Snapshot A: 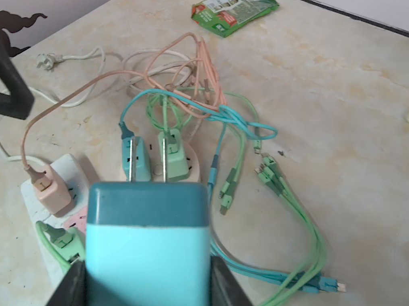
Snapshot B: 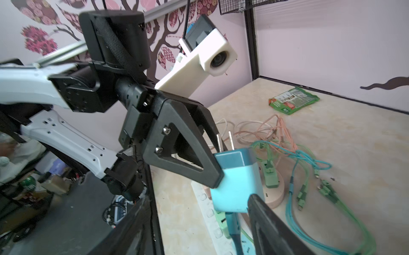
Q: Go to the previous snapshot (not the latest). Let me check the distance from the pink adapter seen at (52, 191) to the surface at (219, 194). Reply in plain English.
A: Straight line: 19.6 cm.
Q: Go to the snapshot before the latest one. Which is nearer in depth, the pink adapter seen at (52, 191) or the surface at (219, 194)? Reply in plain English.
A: the pink adapter seen at (52, 191)
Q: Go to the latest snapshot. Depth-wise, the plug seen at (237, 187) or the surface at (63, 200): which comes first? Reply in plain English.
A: It looks like the plug seen at (237, 187) is nearer.
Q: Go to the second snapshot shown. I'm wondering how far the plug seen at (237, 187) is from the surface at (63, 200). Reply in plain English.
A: My estimate is 78.9 cm.
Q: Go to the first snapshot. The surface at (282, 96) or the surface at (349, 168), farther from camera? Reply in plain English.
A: The surface at (282, 96) is further away.
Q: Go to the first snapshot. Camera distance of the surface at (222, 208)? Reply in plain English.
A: The surface at (222, 208) sits about 33.8 cm away.
